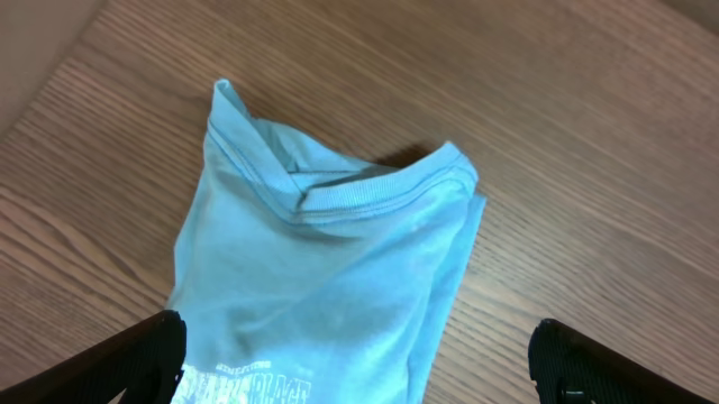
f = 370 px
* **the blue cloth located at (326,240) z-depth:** 220 millimetres
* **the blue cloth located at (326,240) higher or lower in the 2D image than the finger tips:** higher
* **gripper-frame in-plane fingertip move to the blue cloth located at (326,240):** left by 20 millimetres and down by 45 millimetres
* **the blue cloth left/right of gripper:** left
